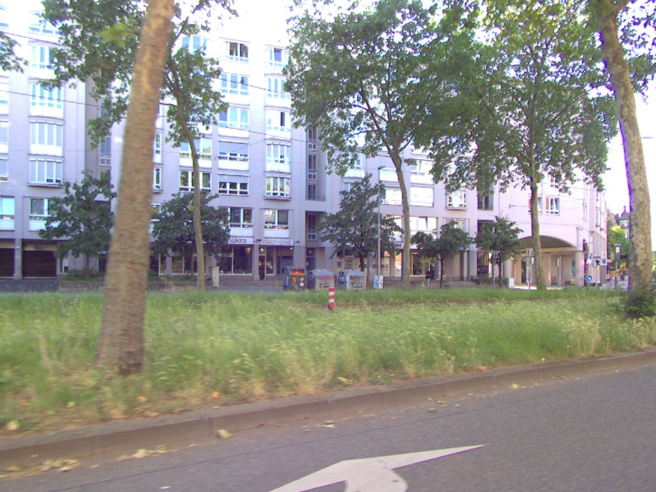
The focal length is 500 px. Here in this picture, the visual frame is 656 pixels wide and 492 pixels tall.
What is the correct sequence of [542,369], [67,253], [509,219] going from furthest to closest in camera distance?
[509,219]
[67,253]
[542,369]

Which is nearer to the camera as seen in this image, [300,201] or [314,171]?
[300,201]

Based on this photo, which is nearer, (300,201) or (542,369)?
(542,369)

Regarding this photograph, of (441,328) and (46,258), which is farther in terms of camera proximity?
(46,258)

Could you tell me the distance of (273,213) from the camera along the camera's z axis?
42.5 m

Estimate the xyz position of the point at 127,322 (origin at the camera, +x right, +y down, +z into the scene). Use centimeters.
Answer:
(-224, 82, 534)

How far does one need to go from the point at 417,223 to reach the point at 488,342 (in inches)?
1644

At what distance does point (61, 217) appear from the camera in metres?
30.1

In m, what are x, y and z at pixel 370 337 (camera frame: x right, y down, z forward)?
(0.58, 1.23, 6.95)

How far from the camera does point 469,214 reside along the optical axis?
5113cm

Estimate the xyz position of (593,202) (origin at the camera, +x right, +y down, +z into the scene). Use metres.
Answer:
(33.20, -5.14, 67.08)

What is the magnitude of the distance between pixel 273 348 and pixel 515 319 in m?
5.30

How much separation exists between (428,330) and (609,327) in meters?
5.06

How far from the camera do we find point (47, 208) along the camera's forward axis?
35.3 m

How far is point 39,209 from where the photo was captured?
1380 inches

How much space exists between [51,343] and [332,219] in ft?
112

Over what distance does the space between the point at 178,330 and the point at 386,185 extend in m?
41.4

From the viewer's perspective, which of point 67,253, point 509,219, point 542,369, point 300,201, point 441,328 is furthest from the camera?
point 509,219

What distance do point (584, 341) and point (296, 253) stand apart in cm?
3527

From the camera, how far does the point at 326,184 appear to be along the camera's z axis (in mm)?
44784

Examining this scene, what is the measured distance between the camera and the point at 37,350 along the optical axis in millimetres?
5444

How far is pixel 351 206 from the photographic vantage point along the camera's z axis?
132 feet

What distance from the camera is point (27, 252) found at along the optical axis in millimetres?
47367
